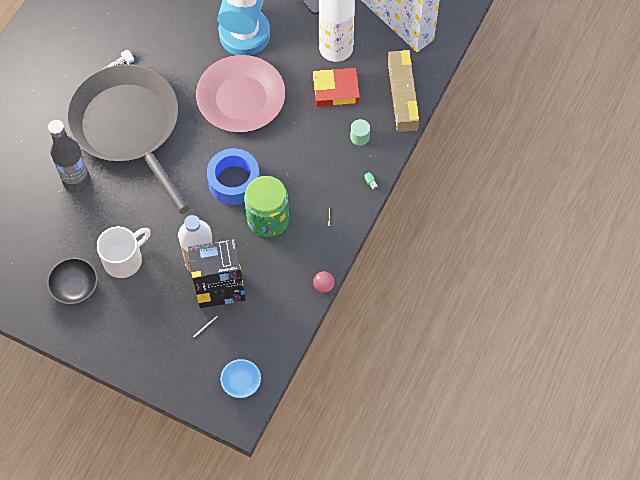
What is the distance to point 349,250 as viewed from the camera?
2.675 m

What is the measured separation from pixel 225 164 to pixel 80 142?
31.4 cm

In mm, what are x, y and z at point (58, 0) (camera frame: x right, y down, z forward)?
(-598, -548, 2938)

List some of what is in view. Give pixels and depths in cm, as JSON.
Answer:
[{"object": "jar", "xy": [267, 206], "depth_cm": 258.2}, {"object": "box", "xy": [403, 91], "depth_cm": 278.3}]

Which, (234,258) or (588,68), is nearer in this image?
(234,258)

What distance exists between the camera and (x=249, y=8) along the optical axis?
8.997ft

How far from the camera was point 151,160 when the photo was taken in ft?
8.892

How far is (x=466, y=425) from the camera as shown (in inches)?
127.15

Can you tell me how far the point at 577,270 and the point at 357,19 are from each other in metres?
0.967

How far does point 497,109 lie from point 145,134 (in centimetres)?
120.9

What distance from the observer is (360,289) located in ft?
11.102

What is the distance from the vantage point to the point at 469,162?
353.9 centimetres

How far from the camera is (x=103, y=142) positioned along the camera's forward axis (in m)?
2.779

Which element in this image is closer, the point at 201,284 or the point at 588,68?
the point at 201,284

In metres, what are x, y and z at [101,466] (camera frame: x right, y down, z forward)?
(-0.543, 0.563, 3.191)

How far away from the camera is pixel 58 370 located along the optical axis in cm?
329.5

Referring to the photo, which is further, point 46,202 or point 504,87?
point 504,87

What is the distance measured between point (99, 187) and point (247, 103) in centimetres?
37.2
